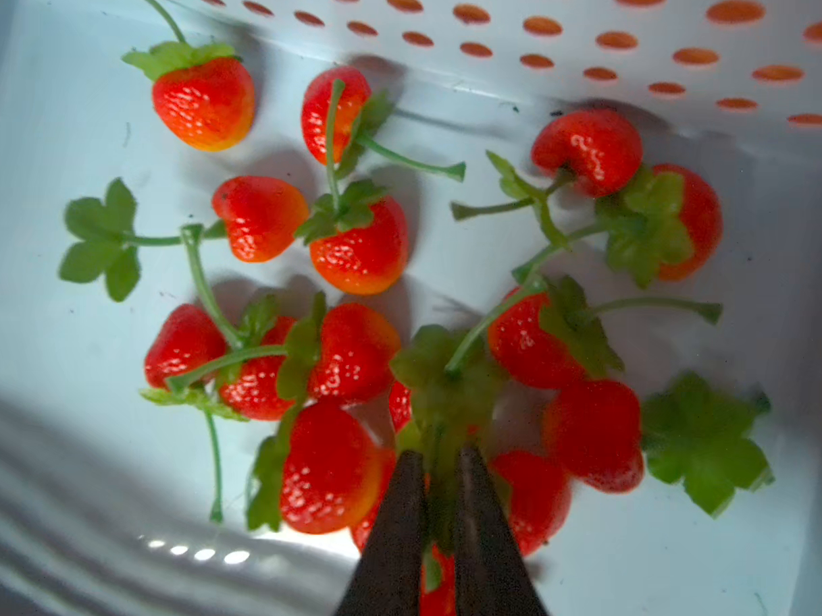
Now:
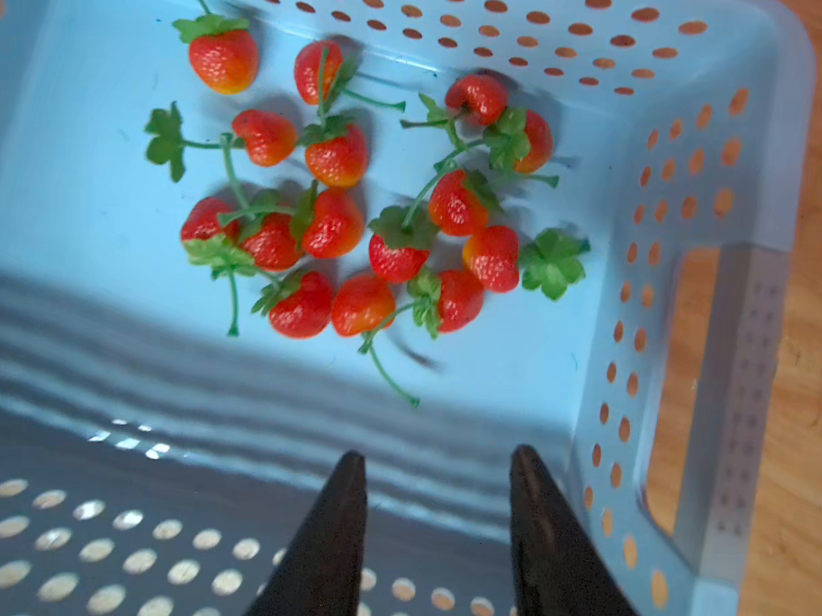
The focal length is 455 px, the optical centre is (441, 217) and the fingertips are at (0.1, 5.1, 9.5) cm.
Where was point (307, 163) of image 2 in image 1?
[313, 262]
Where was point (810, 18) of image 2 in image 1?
out of view
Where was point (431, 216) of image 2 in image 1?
[492, 355]
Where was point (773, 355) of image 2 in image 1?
out of view
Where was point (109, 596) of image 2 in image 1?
out of view
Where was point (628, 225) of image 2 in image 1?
out of view
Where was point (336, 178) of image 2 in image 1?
[357, 284]
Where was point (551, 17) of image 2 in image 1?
[760, 10]
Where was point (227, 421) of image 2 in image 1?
out of view
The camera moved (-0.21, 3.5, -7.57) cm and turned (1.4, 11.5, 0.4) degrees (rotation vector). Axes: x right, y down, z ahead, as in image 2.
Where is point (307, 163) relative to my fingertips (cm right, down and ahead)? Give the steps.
Same point in image 1: (313, 262)
Lens distortion: small
Corrected for the turn = (313, 262) rotated by (-1.4, -11.5, -0.4) degrees = (207, 279)
Disparity in y = 279 - 163 = 116 px
Pixels from centre = 279 - 217 = 62 px
Depth = (focal length · move down - pixels from centre · move ahead) / disparity = (455 · 3.5 - 62 · (-7.57)) / 116 = (1592.5 - (-469.34)) / 116 = 2061.84 / 116 = 17.8 cm
Right of the camera = (x - centre x) · depth / focal length = (307 - 441) · 17.8 / 455 = -5.2 cm
Down from the camera = (y - centre y) · depth / focal length = (163 - 217) · 17.8 / 455 = -2.1 cm
From the fingertips = (right, down, depth) - fingertips = (-5.2, -2.1, 17.8) - (0.1, 5.1, 9.5) = (-5.3, -7.2, 8.3) cm
Between the fingers? no
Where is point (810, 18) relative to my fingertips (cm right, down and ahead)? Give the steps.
Same point in image 1: out of view, so can't triangulate
Depth ≈ 21.8 cm
Right of the camera ≈ 17.7 cm
Down from the camera ≈ -8.9 cm
From the fingertips = (right, down, depth) - fingertips = (17.7, -8.9, 21.8) - (0.1, 5.1, 9.5) = (17.6, -14.0, 12.3) cm
Between the fingers? no
